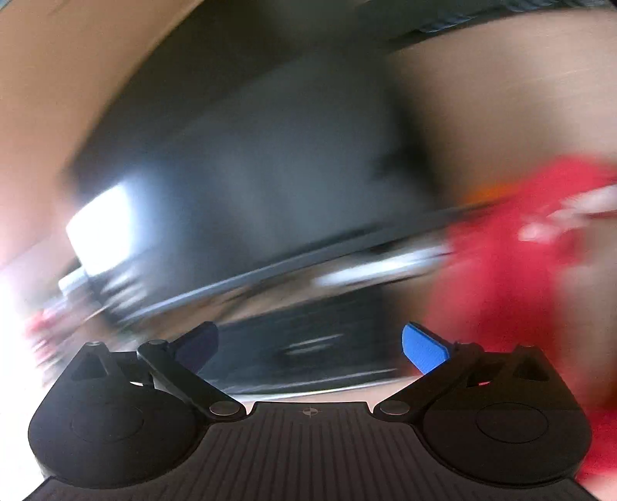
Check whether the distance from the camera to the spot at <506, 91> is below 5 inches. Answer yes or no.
no
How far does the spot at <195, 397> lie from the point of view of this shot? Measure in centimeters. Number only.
6.2
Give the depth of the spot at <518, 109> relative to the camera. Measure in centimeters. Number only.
30.7
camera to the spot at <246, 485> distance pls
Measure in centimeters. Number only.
3.6
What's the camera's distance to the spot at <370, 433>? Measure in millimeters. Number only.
51
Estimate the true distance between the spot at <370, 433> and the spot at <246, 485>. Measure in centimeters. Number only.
2.8
